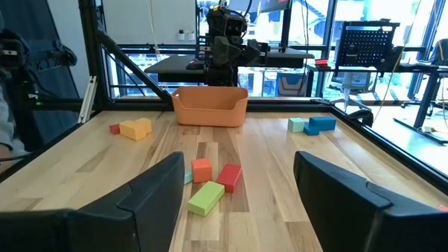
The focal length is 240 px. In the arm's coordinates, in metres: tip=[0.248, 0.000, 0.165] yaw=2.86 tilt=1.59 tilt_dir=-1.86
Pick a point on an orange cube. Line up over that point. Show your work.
Orange cube: pixel (201, 164)
Spot straight below the gripper: below the picture
Gap right in the picture ~ -0.036 m
Gap up in the picture ~ 0.262 m
Picture right, in the arm's axes = (cos(yaw), sin(yaw)) = (cos(2.86), sin(2.86)) = (-0.961, 0.278)
Picture up, in the arm's axes = (-sin(yaw), cos(yaw)) = (-0.278, -0.961)
Move = gap right * picture right + gap up * picture up = -0.036 * (-0.961, 0.278) + 0.262 * (-0.278, -0.961) = (-0.038, -0.262) m
Target = tip + move = (0.248, 0.000) + (-0.038, -0.262) = (0.210, -0.262) m
Distance to move = sqrt((-0.038)**2 + (-0.262)**2) = 0.265 m
Lined up before moving (within 0.02 m)? 0.265 >= 0.02, so no
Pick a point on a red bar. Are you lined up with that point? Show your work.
Red bar: pixel (231, 174)
Spot straight below the gripper: below the picture
Gap right in the picture ~ 0.014 m
Gap up in the picture ~ 0.257 m
Picture right, in the arm's axes = (cos(yaw), sin(yaw)) = (cos(2.86), sin(2.86)) = (-0.961, 0.278)
Picture up, in the arm's axes = (-sin(yaw), cos(yaw)) = (-0.278, -0.961)
Move = gap right * picture right + gap up * picture up = 0.014 * (-0.961, 0.278) + 0.257 * (-0.278, -0.961) = (-0.085, -0.243) m
Target = tip + move = (0.248, 0.000) + (-0.085, -0.243) = (0.163, -0.243) m
Distance to move = sqrt((-0.085)**2 + (-0.243)**2) = 0.257 m
Lined up (within 0.02 m)? 0.257 >= 0.02, so no
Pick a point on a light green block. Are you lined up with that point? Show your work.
Light green block: pixel (205, 197)
Spot straight below the gripper: below the picture
Gap right in the picture ~ -0.025 m
Gap up in the picture ~ 0.195 m
Picture right, in the arm's axes = (cos(yaw), sin(yaw)) = (cos(2.86), sin(2.86)) = (-0.961, 0.278)
Picture up, in the arm's axes = (-sin(yaw), cos(yaw)) = (-0.278, -0.961)
Move = gap right * picture right + gap up * picture up = -0.025 * (-0.961, 0.278) + 0.195 * (-0.278, -0.961) = (-0.030, -0.194) m
Target = tip + move = (0.248, 0.000) + (-0.030, -0.194) = (0.218, -0.194) m
Distance to move = sqrt((-0.030)**2 + (-0.194)**2) = 0.196 m
Lined up (within 0.02 m)? 0.196 >= 0.02, so no
